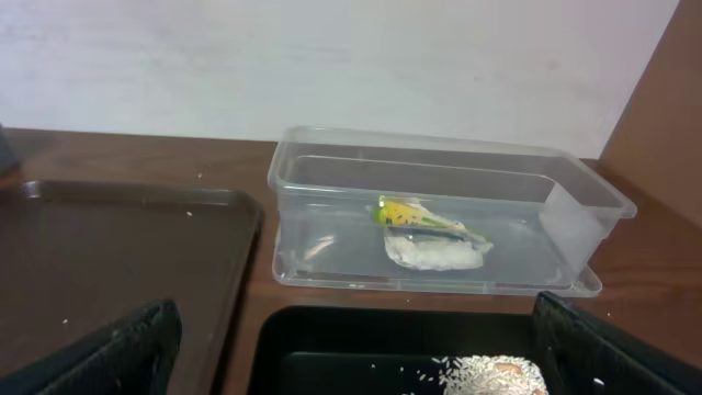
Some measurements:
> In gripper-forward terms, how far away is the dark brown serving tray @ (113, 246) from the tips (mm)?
224 mm
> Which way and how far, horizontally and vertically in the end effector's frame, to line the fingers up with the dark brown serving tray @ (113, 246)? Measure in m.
Left by 0.234 m; down by 0.120 m
